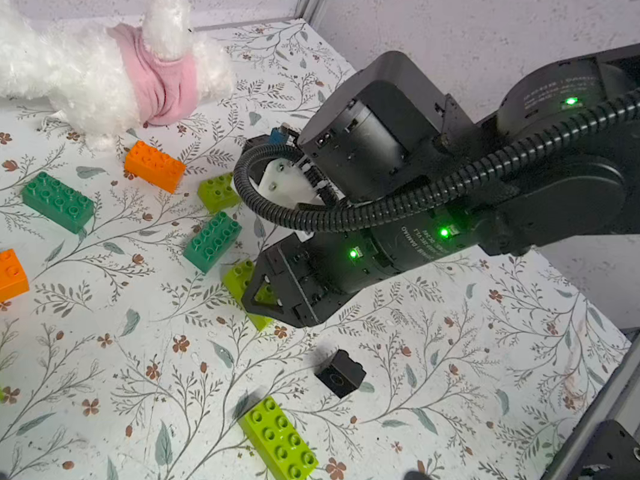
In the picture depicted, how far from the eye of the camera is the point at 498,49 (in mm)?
710

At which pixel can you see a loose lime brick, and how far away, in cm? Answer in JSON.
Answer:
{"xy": [277, 443], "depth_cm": 33.0}

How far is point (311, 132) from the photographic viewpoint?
255mm

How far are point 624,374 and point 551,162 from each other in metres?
0.514

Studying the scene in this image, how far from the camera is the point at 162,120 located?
1.526 ft

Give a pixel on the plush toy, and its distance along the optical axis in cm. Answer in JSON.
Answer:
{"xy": [75, 69], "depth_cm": 35.1}

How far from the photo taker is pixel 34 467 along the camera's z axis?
0.810 ft

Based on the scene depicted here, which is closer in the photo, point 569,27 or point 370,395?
point 370,395

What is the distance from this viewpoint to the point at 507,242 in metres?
0.256

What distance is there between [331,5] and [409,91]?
0.692 meters

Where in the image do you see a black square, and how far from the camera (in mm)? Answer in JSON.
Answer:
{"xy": [340, 373], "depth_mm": 390}

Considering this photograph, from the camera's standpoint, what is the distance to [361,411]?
0.408m

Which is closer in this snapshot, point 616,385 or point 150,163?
point 150,163

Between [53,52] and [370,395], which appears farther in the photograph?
[370,395]

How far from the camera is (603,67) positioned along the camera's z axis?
0.249 meters

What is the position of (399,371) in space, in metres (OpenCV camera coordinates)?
(0.078, 0.131, 0.457)

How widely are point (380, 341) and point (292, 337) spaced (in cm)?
10.6

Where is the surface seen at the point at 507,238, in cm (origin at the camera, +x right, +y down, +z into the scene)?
(9.7, 0.0, 25.4)

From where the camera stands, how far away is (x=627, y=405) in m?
0.594

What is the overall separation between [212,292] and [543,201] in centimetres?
27.9
